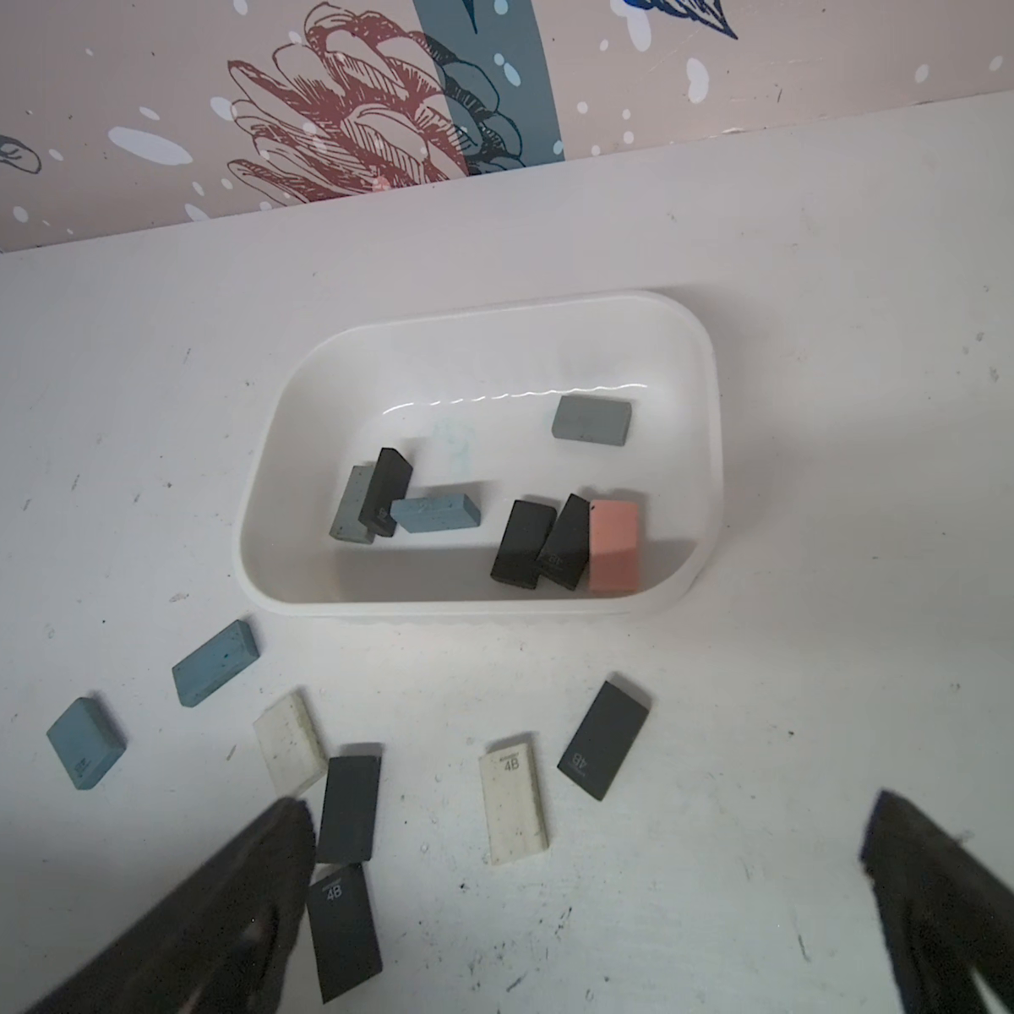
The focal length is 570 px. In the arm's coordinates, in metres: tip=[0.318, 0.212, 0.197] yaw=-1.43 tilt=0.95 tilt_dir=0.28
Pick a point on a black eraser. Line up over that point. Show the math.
Black eraser: pixel (613, 720)
Where the gripper would land: (664, 821)
Error right in the picture ≈ -0.022 m
Error up in the picture ≈ 0.040 m
Picture right, in the arm's axes = (cos(yaw), sin(yaw)) = (cos(-1.43), sin(-1.43)) = (0.140, -0.990)
Picture up, in the arm's axes = (-sin(yaw), cos(yaw)) = (0.990, 0.140)
Move = error right × picture right + error up × picture up = -0.022 × (0.140, -0.990) + 0.040 × (0.990, 0.140) = (0.037, 0.027) m
New position = tip + move = (0.318, 0.212) + (0.037, 0.027) = (0.355, 0.239) m
Length of the move = √(0.037² + 0.027²) = 0.046 m
Lined up before moving (within 0.02 m)? 0.046 ≥ 0.02, so no
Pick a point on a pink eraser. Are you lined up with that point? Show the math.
Pink eraser: pixel (613, 515)
Where the gripper would land: (664, 821)
Error right in the picture ≈ -0.018 m
Error up in the picture ≈ 0.136 m
Picture right, in the arm's axes = (cos(yaw), sin(yaw)) = (cos(-1.43), sin(-1.43)) = (0.140, -0.990)
Picture up, in the arm's axes = (-sin(yaw), cos(yaw)) = (0.990, 0.140)
Move = error right × picture right + error up × picture up = -0.018 × (0.140, -0.990) + 0.136 × (0.990, 0.140) = (0.132, 0.037) m
New position = tip + move = (0.318, 0.212) + (0.132, 0.037) = (0.450, 0.249) m
Length of the move = √(0.132² + 0.037²) = 0.137 m
Lined up (within 0.02 m)? 0.137 ≥ 0.02, so no
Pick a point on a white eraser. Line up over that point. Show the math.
White eraser: pixel (518, 839)
Where the gripper would land: (664, 821)
Error right in the picture ≈ -0.067 m
Error up in the picture ≈ -0.008 m
Picture right, in the arm's axes = (cos(yaw), sin(yaw)) = (cos(-1.43), sin(-1.43)) = (0.140, -0.990)
Picture up, in the arm's axes = (-sin(yaw), cos(yaw)) = (0.990, 0.140)
Move = error right × picture right + error up × picture up = -0.067 × (0.140, -0.990) + (-0.008) × (0.990, 0.140) = (-0.017, 0.065) m
New position = tip + move = (0.318, 0.212) + (-0.017, 0.065) = (0.301, 0.277) m
Length of the move = √((-0.017)² + 0.065²) = 0.067 m
Lined up before moving (within 0.02 m)? 0.067 ≥ 0.02, so no
